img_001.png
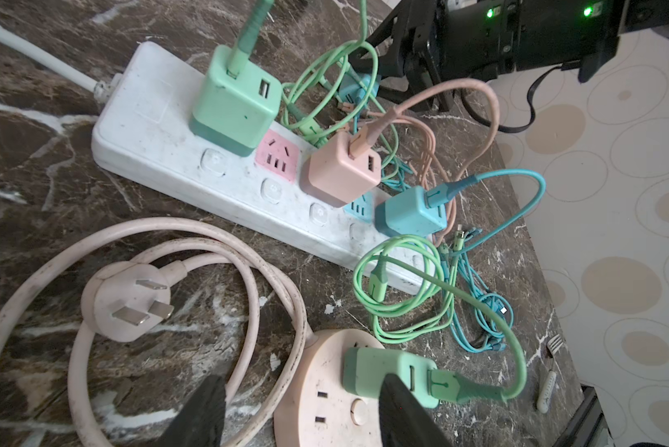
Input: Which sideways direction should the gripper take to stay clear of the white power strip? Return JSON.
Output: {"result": "right"}
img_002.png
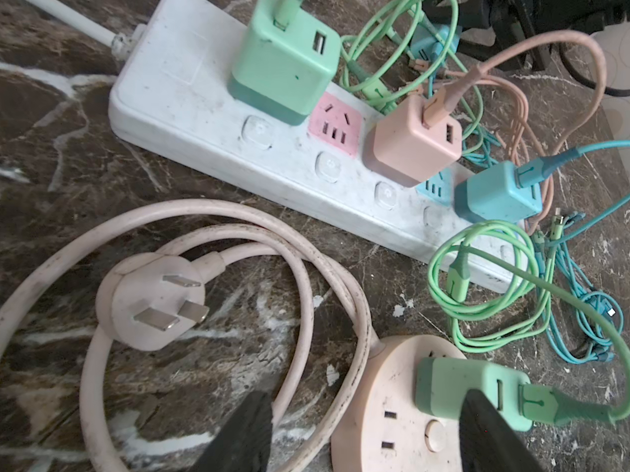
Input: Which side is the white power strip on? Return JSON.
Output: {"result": "left"}
